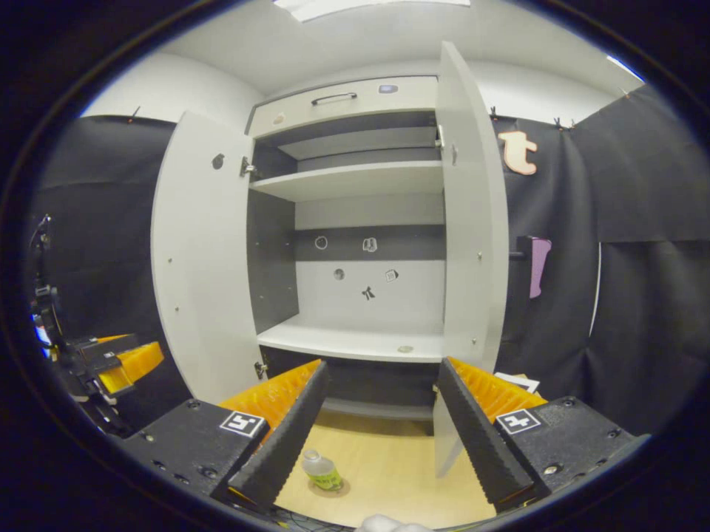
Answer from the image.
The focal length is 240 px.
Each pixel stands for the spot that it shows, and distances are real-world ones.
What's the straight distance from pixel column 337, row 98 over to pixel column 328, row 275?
60.6 cm.
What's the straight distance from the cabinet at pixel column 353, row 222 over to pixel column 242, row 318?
46.2 cm.
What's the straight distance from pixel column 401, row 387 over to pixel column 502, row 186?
71.8 cm.
